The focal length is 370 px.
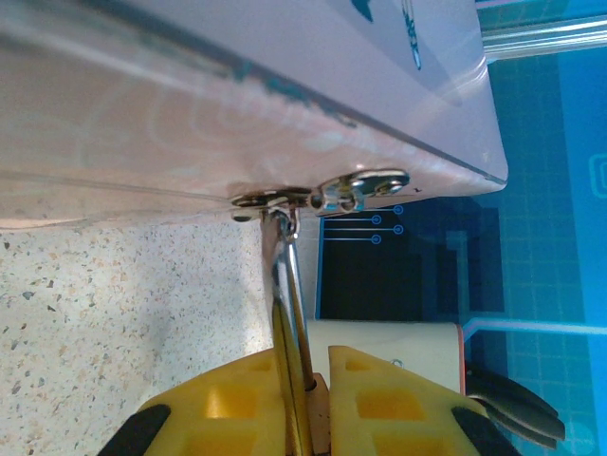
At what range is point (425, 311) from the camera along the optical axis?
2.026ft

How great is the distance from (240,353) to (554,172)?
59.3cm

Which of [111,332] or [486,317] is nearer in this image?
[111,332]

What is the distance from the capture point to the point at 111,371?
0.182 meters

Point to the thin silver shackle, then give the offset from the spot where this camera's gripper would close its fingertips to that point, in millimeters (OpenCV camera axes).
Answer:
(287, 304), offset (-4, -21, -29)

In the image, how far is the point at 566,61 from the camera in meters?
0.650

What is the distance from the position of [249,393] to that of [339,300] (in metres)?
0.601

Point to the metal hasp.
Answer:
(332, 193)

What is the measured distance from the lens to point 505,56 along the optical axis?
67.5cm

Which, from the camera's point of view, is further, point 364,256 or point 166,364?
point 364,256

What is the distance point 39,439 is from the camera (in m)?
0.146

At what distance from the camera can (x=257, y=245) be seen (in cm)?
36.5

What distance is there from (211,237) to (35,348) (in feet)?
0.469

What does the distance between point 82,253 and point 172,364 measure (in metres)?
0.099

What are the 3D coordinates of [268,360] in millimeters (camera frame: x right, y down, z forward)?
(-8, 29, 81)

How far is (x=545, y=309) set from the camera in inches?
22.50

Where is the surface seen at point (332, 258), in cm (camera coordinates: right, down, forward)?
(5.3, 5.8, 68.0)

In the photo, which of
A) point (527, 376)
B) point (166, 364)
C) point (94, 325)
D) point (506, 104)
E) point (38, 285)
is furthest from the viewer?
point (506, 104)

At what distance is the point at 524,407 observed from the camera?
0.440 metres
